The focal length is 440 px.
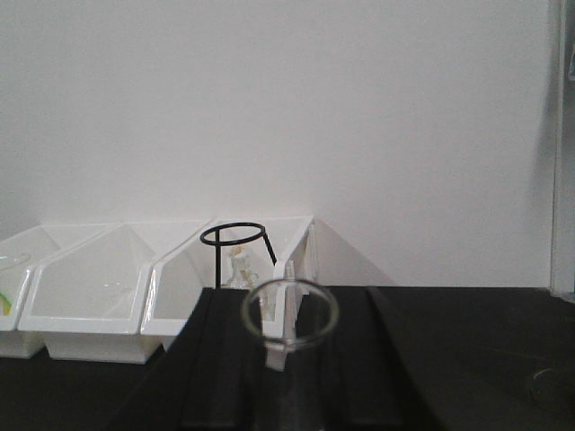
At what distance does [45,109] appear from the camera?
699 mm

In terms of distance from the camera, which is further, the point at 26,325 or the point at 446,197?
the point at 446,197

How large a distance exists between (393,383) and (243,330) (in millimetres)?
31

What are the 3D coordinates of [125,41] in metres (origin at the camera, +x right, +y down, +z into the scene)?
(-0.233, -0.228, 0.643)

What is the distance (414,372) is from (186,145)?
620 millimetres

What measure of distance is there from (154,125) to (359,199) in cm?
32.2

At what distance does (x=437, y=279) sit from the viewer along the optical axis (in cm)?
62.5

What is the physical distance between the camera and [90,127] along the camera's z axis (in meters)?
0.69

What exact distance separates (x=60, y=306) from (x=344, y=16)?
20.16 inches

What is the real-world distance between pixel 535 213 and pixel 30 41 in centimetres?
75.7

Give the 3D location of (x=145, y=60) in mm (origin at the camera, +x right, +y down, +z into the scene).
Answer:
(-203, -201, 644)

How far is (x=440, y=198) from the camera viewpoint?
59.8cm

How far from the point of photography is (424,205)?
605 millimetres

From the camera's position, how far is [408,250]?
0.62 m

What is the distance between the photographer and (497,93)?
0.55 metres

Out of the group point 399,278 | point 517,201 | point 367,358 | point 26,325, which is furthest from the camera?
point 399,278

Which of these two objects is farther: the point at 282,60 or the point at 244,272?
the point at 282,60

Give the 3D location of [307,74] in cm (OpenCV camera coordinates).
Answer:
(2.7, -17.0, 59.9)

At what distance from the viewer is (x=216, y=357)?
0.280 feet

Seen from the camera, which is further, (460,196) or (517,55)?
(460,196)

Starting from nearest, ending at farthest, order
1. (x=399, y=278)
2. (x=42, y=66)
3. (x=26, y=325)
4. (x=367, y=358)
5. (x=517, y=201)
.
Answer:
(x=367, y=358)
(x=26, y=325)
(x=517, y=201)
(x=399, y=278)
(x=42, y=66)

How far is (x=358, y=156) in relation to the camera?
610 mm

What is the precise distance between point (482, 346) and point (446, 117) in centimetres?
27.9
